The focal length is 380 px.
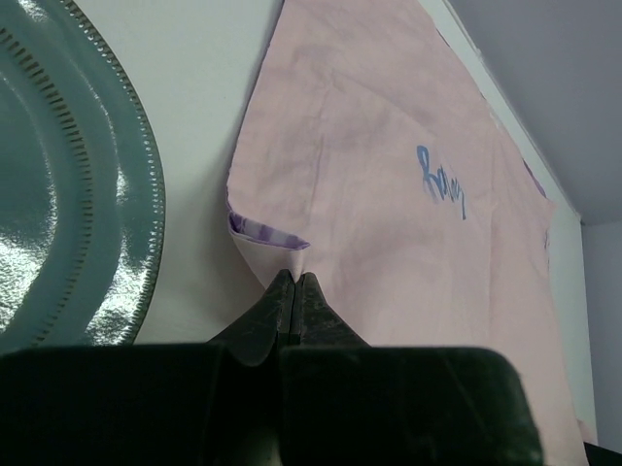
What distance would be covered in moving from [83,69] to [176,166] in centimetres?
5.5

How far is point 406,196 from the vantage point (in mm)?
305

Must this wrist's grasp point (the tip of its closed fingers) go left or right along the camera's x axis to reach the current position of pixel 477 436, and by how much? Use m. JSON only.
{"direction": "right", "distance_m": 0.019}

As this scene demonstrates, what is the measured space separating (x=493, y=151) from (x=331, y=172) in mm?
320

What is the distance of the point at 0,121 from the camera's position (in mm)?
139

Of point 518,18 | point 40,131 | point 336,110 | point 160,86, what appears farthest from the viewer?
point 518,18

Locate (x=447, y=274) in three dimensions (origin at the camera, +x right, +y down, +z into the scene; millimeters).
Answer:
(115, 31, 327)

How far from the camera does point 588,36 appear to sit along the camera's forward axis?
503 mm

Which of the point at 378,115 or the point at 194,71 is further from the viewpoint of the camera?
the point at 378,115

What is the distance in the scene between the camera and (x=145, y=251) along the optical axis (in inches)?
6.36

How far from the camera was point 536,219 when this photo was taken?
1.855 feet

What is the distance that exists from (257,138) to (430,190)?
17.8cm

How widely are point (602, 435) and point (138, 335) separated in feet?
2.85

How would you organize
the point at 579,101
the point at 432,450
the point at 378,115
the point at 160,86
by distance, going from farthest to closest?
the point at 579,101, the point at 378,115, the point at 160,86, the point at 432,450

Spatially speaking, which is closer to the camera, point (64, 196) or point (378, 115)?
point (64, 196)

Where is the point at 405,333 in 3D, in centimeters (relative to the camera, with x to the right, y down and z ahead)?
(6.4, 6.6, 26.3)

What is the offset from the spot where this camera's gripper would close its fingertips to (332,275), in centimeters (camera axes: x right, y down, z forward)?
(1.7, 0.6, 7.7)

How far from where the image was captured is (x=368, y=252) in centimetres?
25.5

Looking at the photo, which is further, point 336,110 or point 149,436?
point 336,110

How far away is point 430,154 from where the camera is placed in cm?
34.9

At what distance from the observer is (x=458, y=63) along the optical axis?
1.475 ft

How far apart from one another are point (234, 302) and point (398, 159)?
0.601 feet

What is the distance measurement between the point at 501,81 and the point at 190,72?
55.2 cm

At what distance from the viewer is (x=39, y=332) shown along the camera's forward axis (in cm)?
13.5

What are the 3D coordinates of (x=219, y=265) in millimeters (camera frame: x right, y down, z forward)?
(-49, 14, 196)

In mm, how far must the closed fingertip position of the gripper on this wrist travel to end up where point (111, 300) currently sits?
75

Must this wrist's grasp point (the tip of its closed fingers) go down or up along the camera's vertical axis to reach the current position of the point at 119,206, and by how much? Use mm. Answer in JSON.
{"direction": "up", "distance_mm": 30}
